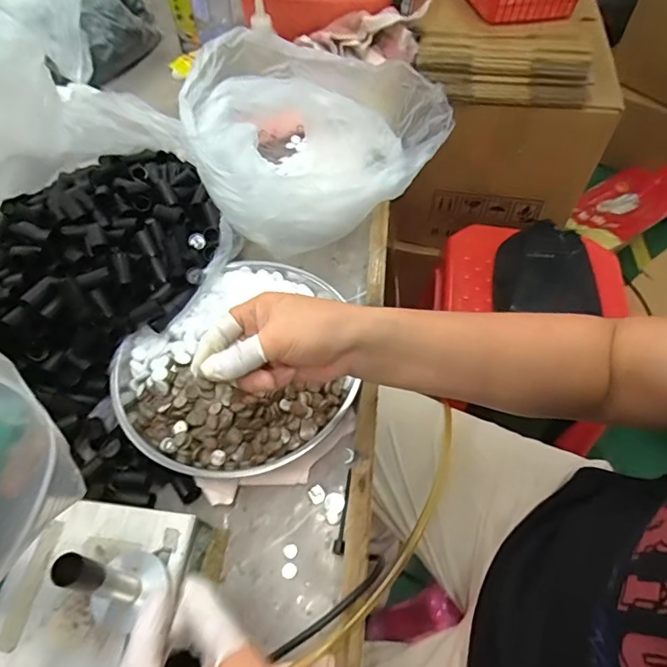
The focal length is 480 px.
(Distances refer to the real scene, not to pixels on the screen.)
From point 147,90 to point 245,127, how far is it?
390mm

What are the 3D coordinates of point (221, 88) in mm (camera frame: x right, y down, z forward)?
(-120, -262, 509)

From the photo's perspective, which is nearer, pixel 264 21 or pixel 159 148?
pixel 159 148

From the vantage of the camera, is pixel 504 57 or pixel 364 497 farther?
pixel 504 57

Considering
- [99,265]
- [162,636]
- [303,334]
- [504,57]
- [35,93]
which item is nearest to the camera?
[162,636]

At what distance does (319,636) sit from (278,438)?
5.81 inches

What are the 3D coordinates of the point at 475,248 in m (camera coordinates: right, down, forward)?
(0.240, -0.144, 0.805)

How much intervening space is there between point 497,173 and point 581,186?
0.148m

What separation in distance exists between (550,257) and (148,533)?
2.090 ft

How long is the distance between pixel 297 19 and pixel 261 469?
0.652m

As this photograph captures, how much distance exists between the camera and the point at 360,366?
34.2cm

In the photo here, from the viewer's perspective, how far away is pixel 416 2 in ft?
2.562

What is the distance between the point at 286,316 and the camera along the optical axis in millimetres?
326

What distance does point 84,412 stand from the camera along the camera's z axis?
1.424ft

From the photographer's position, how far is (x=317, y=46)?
2.327 feet

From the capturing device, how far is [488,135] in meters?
0.776

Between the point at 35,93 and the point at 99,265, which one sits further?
the point at 99,265

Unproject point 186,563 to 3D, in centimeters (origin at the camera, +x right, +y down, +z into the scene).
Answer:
(-10.6, 16.5, 34.2)

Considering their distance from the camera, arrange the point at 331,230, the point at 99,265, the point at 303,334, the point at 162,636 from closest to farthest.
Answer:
the point at 162,636 → the point at 303,334 → the point at 99,265 → the point at 331,230

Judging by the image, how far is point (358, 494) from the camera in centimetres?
39.0

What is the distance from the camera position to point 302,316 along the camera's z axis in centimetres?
32.5

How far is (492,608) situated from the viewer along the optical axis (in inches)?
13.96

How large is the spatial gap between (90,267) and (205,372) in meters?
0.232
